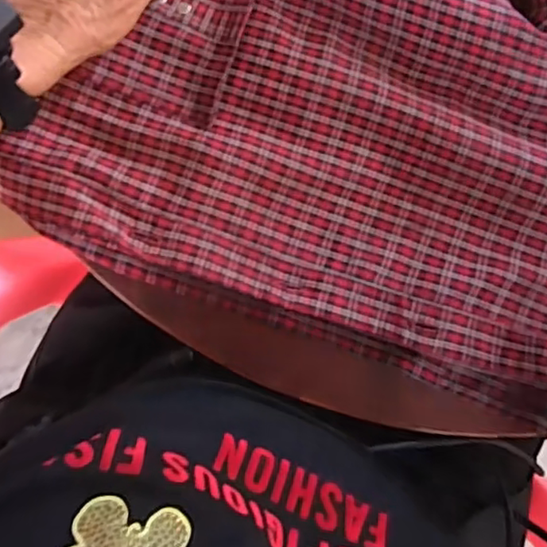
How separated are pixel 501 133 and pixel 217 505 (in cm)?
28.7

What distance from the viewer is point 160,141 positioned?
0.371m

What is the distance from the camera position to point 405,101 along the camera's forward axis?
0.375 meters

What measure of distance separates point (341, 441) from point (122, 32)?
301 mm

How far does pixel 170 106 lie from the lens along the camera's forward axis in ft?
1.235

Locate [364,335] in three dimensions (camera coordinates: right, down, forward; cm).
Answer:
(5.9, 3.6, 39.3)

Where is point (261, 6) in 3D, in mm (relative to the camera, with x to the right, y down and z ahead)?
(-8, -179, 371)

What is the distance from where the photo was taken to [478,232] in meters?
0.405

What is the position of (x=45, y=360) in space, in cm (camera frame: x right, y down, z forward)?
(-17.4, 6.2, 46.8)

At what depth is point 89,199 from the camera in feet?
1.202

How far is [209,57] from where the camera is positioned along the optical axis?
37.5 centimetres

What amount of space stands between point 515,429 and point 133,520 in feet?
0.869

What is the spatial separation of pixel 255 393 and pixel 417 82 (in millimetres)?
235

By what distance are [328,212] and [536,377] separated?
167mm

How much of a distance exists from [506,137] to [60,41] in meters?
0.290

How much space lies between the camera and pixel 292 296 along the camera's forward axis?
38.3cm

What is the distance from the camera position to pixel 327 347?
399 mm

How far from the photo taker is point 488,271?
39.9 centimetres
